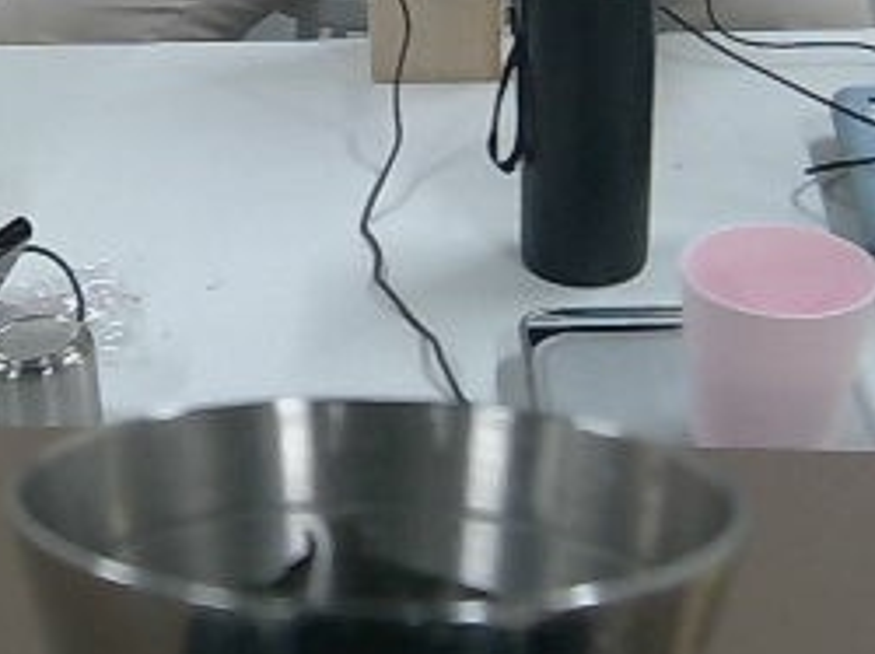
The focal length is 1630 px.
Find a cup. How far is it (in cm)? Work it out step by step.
Position in the image: (778, 299)
Opposite edges: (684, 335), (866, 335)
Span in the image = 866 - 684 = 182 px
Actual span ~ 6.7 cm
Depth = focal length * actual span / span in the image = 1630 * 6.7 / 182 = 60.0 cm
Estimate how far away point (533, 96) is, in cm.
86.2
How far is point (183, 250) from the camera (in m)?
0.963
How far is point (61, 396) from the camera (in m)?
0.768
